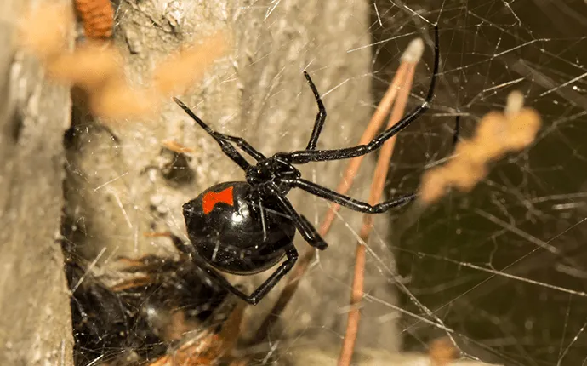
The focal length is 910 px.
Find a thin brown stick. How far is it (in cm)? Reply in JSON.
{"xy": [334, 209], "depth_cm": 9.7}
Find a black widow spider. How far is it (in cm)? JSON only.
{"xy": [265, 205], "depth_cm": 8.0}
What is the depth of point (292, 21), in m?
0.085
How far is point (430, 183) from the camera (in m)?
0.109
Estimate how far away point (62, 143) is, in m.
0.079
